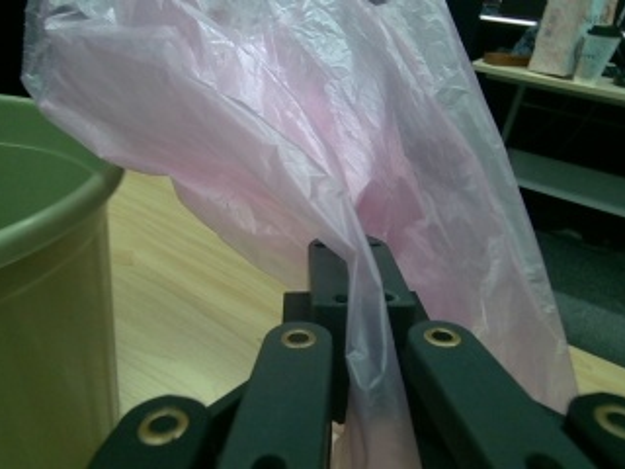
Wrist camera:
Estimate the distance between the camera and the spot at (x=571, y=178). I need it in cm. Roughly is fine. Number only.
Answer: 170
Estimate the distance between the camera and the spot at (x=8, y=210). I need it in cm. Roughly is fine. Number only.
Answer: 26
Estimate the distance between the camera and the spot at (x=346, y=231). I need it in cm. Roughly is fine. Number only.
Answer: 10
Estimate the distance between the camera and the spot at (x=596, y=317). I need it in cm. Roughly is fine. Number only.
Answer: 147
